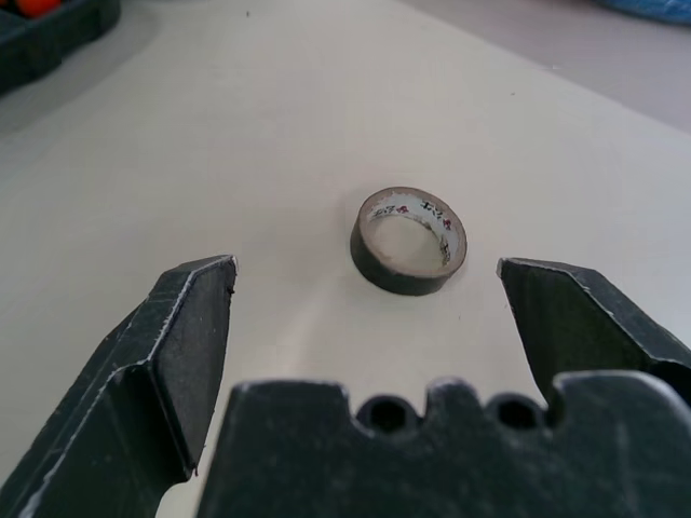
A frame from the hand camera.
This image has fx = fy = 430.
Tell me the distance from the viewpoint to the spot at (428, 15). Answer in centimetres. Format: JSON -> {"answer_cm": 31.8}
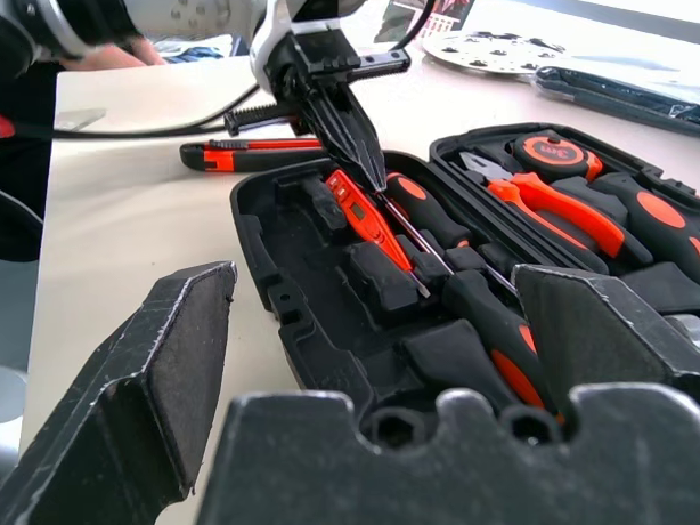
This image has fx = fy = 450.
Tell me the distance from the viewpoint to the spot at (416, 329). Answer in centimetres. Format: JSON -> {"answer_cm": 22.4}
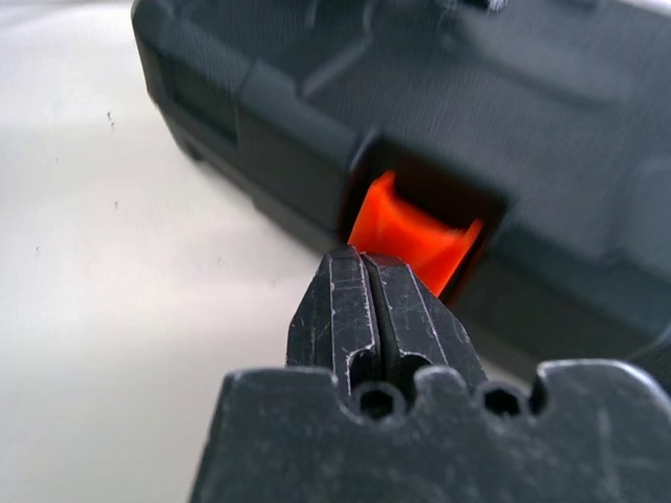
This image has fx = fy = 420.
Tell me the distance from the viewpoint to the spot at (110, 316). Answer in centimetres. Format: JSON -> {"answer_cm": 13.6}
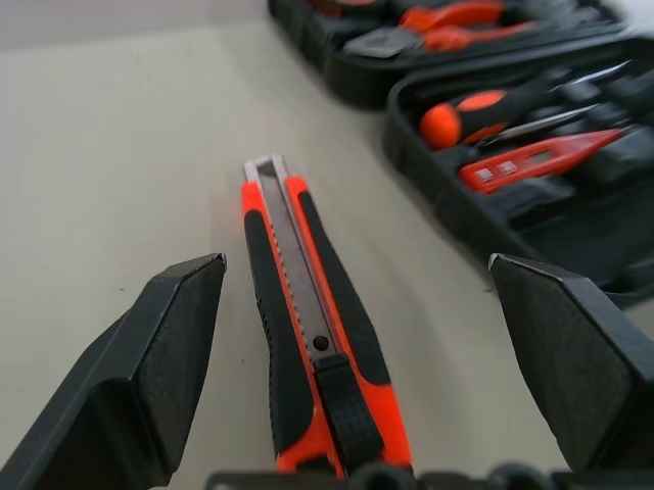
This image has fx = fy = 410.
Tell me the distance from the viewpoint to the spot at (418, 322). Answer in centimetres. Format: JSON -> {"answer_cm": 14.8}
